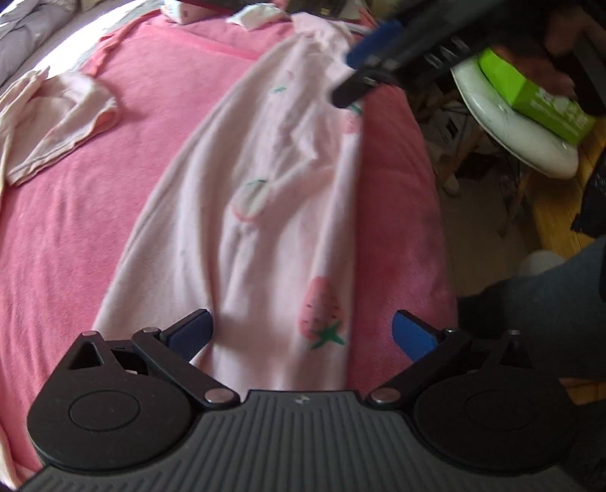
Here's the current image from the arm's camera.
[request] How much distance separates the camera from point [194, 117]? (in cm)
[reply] 18.7 cm
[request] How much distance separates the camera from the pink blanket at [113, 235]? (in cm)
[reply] 14.1 cm
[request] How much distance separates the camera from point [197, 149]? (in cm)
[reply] 17.0 cm
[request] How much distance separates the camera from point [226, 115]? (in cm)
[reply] 18.4 cm
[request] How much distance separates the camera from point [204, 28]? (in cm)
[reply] 28.7 cm
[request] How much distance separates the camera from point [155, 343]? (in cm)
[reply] 8.0 cm
